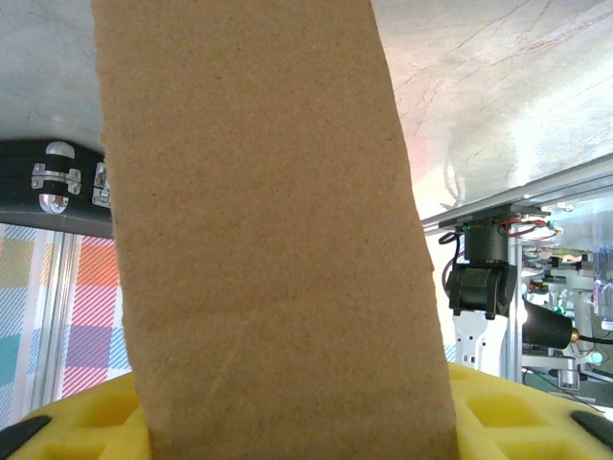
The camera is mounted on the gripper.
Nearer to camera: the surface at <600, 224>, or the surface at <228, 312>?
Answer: The surface at <228, 312>.
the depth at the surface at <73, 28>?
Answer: Approx. 6.8 inches.
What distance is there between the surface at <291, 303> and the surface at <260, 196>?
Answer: Approx. 0.8 inches.
